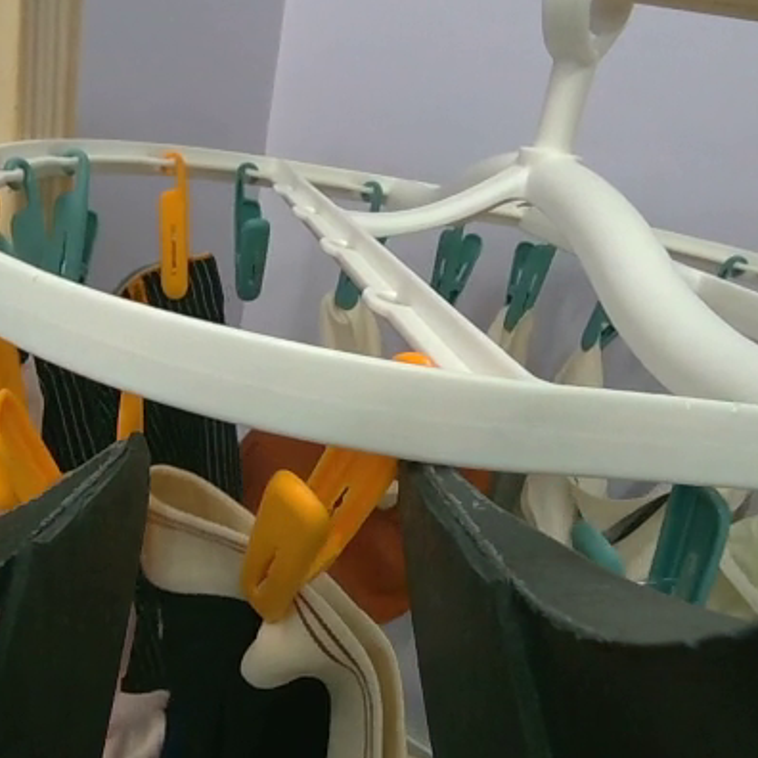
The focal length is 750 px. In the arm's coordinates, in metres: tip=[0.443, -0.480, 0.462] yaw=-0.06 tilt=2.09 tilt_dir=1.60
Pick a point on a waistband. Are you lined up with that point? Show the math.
Waistband: at (353, 670)
Spot straight below the gripper: (251, 589)
Offset right in the picture ≈ 0.025 m
Offset up in the picture ≈ 0.001 m
Picture right, in the arm's axes = (cos(yaw), sin(yaw)) = (cos(-0.06), sin(-0.06)) = (0.998, -0.060)
Picture up, in the arm's axes = (-sin(yaw), cos(yaw)) = (0.060, 0.998)
Move = offset right * picture right + offset up * picture up = 0.025 * (0.998, -0.060) + 0.001 * (0.060, 0.998) = (0.025, -0.001) m
Goal = tip + move = (0.443, -0.480) + (0.025, -0.001) = (0.468, -0.481) m
Length of the move = sqrt(0.025^2 + (-0.001)^2) = 0.025 m
Lined up (within 0.02 m)? 0.025 >= 0.02, so no
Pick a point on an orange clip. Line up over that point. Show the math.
Orange clip: at (305, 529)
Spot straight below the gripper: (251, 589)
Offset right in the picture ≈ 0.008 m
Offset up in the picture ≈ -0.013 m (measured parallel to the ground, though from here the point appears above the landing spot)
Picture right, in the arm's axes = (cos(yaw), sin(yaw)) = (cos(-0.06), sin(-0.06)) = (0.998, -0.060)
Picture up, in the arm's axes = (-sin(yaw), cos(yaw)) = (0.060, 0.998)
Move = offset right * picture right + offset up * picture up = 0.008 * (0.998, -0.060) + (-0.013) * (0.060, 0.998) = (0.007, -0.013) m
Goal = tip + move = (0.443, -0.480) + (0.007, -0.013) = (0.450, -0.493) m
Length of the move = sqrt(0.007^2 + (-0.013)^2) = 0.015 m
Lined up already (within 0.02 m)? 0.015 < 0.02, so yes
